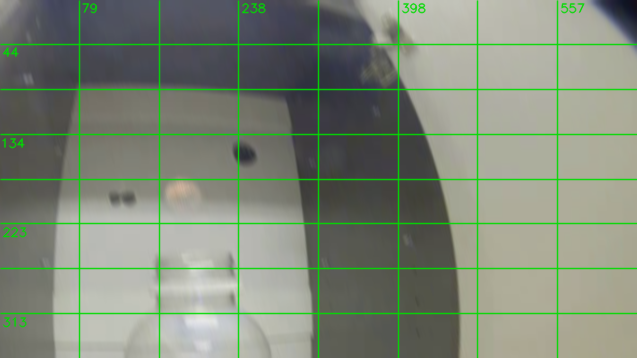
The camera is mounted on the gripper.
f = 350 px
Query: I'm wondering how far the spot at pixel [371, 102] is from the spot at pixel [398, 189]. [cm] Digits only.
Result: 12.9
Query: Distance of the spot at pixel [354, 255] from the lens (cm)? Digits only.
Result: 41.9
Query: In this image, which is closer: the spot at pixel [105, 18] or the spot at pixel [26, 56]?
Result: spot at pixel [26, 56]
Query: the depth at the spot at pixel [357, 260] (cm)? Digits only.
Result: 41.4
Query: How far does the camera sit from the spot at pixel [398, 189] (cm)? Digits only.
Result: 36.8
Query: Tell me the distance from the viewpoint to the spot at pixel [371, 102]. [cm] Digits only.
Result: 42.2
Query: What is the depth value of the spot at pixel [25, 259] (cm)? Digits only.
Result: 22.6
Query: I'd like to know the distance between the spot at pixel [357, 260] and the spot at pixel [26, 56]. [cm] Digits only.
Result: 44.1
